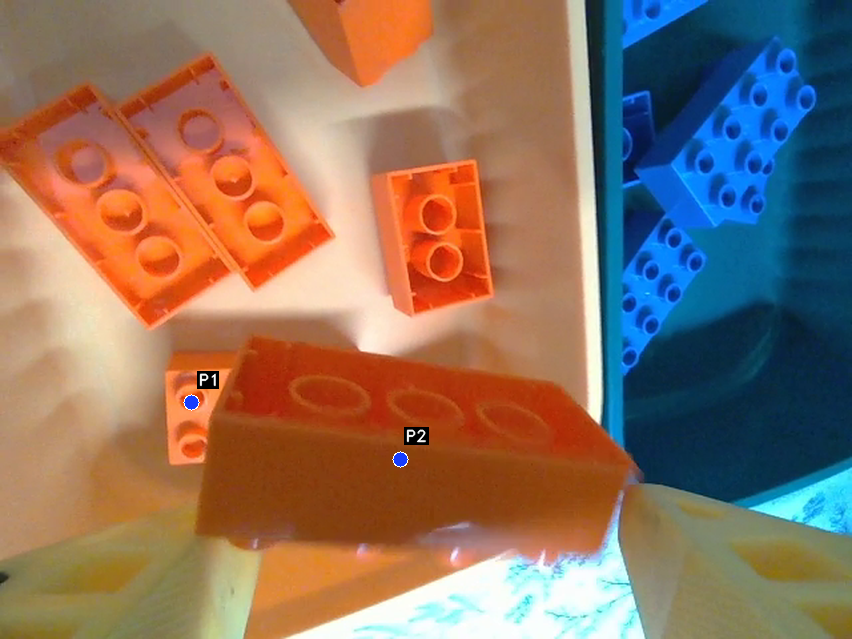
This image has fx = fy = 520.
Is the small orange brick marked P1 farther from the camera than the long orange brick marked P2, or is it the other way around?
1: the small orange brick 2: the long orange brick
1
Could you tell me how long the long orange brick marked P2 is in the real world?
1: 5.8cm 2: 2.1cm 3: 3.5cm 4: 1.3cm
1
